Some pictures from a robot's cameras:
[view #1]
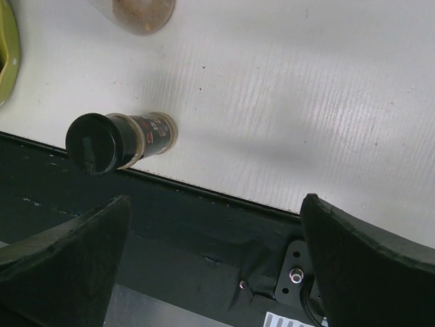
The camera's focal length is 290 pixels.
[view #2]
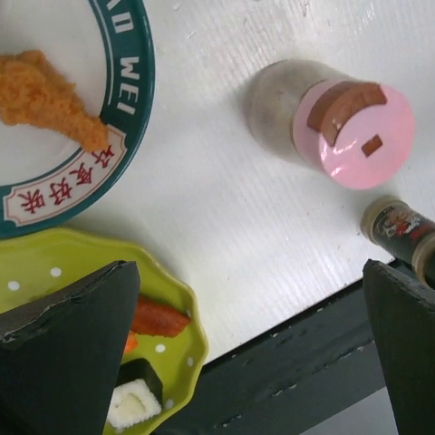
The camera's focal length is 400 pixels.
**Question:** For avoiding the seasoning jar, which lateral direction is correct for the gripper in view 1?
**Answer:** Right

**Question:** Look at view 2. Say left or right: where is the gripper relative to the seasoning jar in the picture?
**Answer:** Left

